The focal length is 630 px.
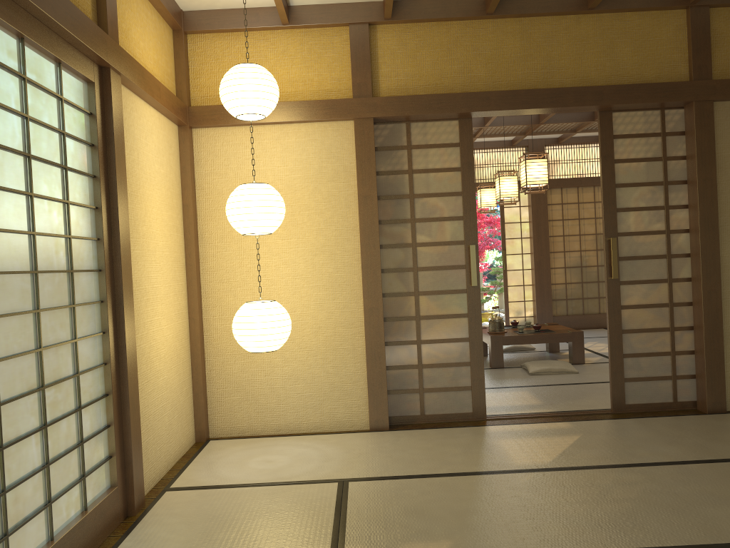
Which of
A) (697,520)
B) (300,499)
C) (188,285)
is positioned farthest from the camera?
(188,285)

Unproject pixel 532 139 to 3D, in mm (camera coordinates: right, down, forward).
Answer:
(2601, -2082, 9793)

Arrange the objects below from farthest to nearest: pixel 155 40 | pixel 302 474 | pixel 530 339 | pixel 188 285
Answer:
1. pixel 530 339
2. pixel 188 285
3. pixel 155 40
4. pixel 302 474

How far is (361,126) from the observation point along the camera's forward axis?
4.49 m

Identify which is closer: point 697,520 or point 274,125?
point 697,520

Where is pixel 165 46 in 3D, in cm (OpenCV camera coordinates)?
(-134, -153, 425)

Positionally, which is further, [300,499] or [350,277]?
[350,277]

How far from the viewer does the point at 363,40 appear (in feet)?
14.7

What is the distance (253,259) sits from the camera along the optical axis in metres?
4.55

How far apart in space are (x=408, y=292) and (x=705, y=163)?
2301 millimetres

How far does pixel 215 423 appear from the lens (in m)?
4.57

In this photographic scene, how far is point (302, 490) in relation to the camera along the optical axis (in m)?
3.36

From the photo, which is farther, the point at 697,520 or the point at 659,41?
the point at 659,41

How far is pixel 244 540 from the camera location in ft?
9.12

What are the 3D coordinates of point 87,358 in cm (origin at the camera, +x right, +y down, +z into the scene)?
(-126, 38, 286)

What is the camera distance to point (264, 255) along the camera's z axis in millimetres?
4550

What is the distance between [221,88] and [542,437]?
298 cm

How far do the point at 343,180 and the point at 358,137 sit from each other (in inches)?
12.8

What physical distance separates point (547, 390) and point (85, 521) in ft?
13.0

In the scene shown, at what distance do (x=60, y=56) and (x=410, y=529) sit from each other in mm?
2546

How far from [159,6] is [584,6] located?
9.50 feet

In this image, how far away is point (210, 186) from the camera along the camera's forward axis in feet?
14.9

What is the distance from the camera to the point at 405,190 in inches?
184
